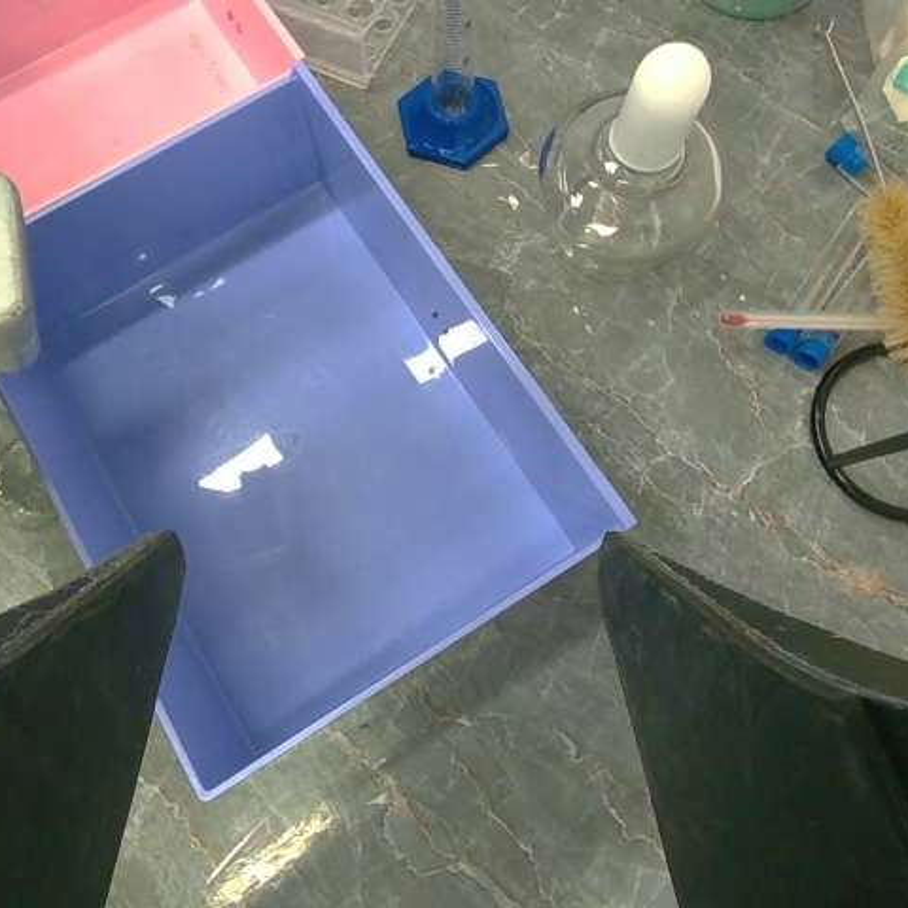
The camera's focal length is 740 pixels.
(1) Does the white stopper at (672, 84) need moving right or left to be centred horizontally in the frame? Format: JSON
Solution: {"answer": "left"}
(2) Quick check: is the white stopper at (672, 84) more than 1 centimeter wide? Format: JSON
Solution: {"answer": true}
